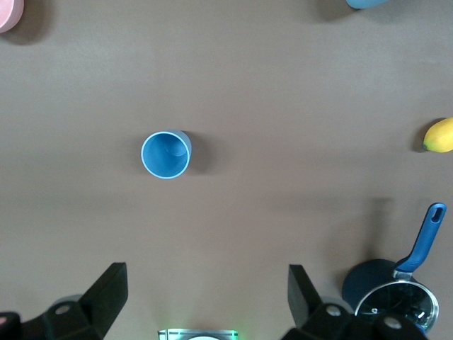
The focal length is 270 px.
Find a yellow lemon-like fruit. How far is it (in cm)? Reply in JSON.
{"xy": [437, 141], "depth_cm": 49.9}
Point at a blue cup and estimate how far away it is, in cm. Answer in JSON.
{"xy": [167, 149], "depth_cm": 54.1}
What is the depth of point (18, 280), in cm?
63.8
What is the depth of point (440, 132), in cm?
49.6
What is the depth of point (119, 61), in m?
0.50
